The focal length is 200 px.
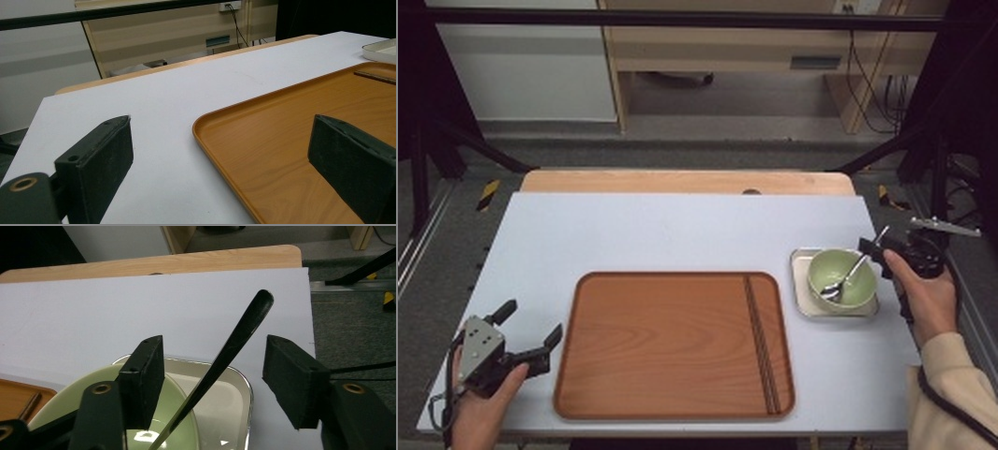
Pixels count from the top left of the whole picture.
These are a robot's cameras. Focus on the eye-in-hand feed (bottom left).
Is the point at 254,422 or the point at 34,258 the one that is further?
the point at 34,258

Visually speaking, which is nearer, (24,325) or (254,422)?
(254,422)

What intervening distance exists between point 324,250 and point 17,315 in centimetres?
146.1

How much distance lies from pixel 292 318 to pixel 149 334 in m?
0.167

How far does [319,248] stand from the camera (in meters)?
1.233

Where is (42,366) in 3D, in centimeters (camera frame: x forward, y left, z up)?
(26.5, 20.4, -3.8)

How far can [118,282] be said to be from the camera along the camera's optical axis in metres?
0.351

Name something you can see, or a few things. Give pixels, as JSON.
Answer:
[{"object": "dark spoon handle", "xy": [243, 330]}, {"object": "bowl", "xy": [180, 422]}]

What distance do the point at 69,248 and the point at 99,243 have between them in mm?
236

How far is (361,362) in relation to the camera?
2.515 ft

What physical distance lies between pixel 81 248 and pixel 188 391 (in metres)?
1.817

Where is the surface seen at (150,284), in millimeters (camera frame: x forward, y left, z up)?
(322, 74, 85)

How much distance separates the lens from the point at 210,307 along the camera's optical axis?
25.6cm

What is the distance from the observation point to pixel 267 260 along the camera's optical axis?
32.3cm

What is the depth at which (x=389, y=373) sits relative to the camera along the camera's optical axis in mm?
721

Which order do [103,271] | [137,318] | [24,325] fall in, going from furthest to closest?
[103,271], [24,325], [137,318]

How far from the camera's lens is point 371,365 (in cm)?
75.1

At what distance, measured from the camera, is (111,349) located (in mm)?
253
